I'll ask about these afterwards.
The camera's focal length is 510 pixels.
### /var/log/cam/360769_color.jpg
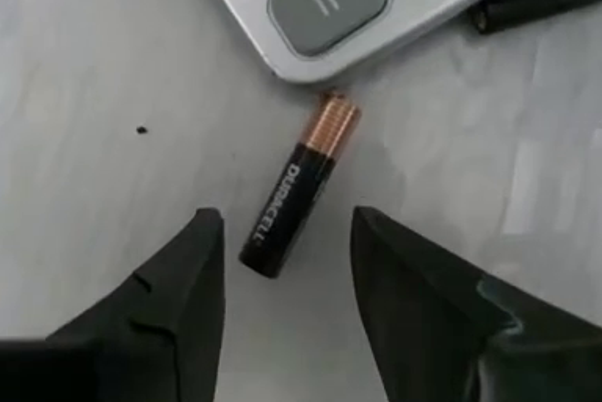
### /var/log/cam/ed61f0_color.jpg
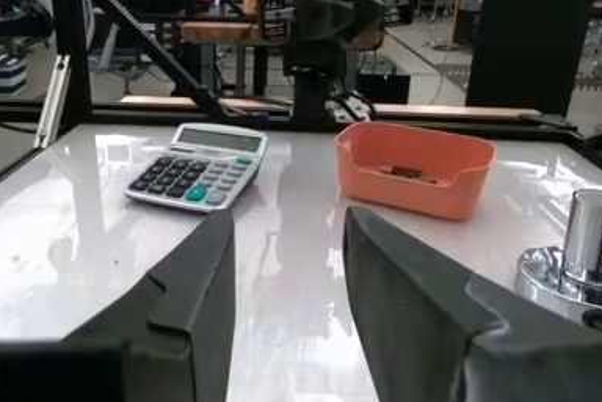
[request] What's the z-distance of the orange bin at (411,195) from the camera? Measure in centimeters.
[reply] 51.3 centimeters.
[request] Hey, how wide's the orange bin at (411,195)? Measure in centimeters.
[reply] 14.8 centimeters.
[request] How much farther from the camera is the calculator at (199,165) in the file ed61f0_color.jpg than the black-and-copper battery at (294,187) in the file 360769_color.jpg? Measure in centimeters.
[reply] 46.9 centimeters.
